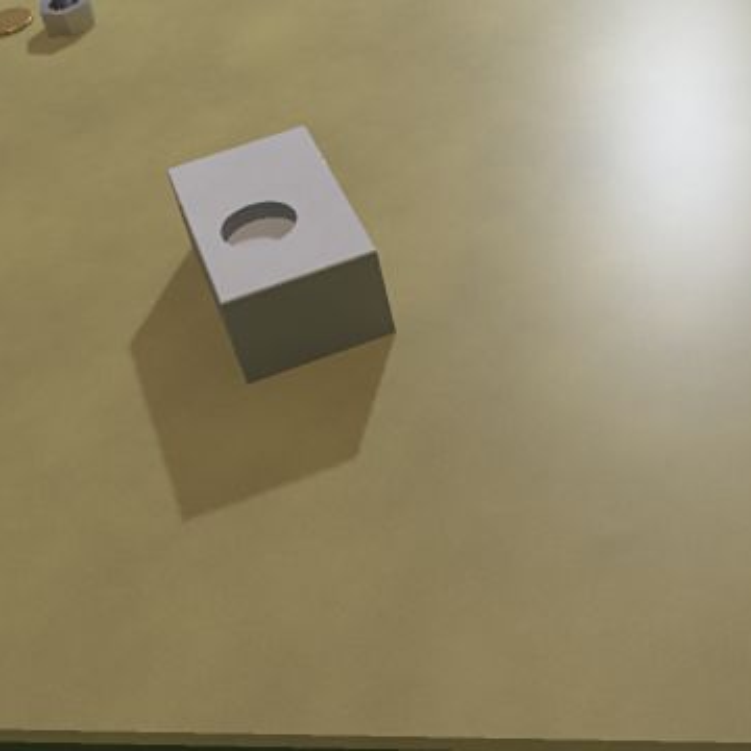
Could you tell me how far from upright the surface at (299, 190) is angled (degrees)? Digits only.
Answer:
90
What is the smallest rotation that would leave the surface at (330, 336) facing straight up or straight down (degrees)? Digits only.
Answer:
90
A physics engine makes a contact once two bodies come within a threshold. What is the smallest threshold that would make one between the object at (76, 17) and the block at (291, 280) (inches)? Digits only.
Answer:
7
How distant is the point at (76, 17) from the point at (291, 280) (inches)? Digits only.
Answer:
10
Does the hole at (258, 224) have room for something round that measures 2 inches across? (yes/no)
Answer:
no
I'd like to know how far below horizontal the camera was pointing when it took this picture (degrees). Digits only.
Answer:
40
